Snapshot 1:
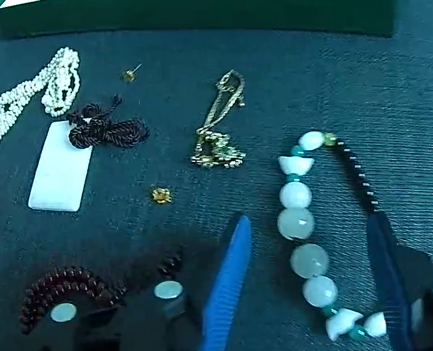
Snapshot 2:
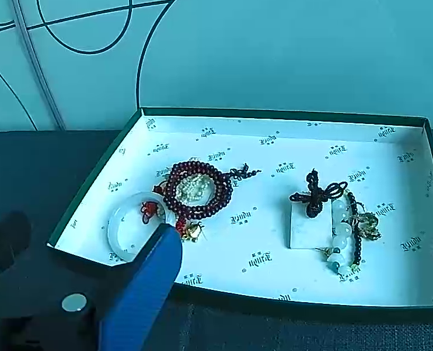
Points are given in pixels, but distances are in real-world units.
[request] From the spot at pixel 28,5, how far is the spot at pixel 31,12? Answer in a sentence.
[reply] My estimate is 0.012 m.
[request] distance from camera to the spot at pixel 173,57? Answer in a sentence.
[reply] That's 0.411 m.
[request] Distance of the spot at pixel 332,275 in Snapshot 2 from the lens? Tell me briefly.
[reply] About 0.259 m from the camera.
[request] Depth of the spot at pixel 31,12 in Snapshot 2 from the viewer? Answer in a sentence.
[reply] It's about 0.408 m away.
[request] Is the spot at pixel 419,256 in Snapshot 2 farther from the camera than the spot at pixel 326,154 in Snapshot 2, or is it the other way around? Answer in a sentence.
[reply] The spot at pixel 326,154 in Snapshot 2 is further away.
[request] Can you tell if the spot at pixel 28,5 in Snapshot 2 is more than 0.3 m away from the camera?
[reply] yes
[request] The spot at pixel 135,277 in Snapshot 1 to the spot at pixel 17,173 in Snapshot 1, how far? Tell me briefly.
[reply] Roughly 0.106 m in a straight line.
